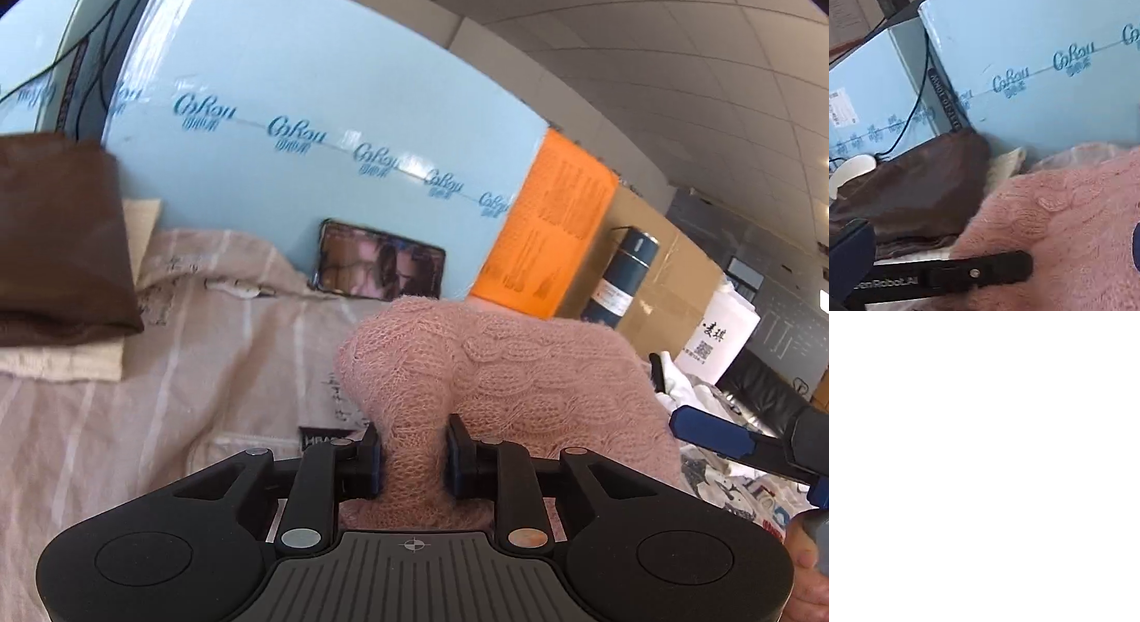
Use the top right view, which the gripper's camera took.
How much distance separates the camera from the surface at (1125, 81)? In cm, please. ~46.3 cm
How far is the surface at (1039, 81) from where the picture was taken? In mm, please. ~514 mm
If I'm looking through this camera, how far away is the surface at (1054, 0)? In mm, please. ~465 mm
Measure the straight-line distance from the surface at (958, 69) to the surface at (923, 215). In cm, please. ~20.7 cm
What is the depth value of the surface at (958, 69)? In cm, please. ~56.3 cm
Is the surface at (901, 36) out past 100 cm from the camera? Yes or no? no
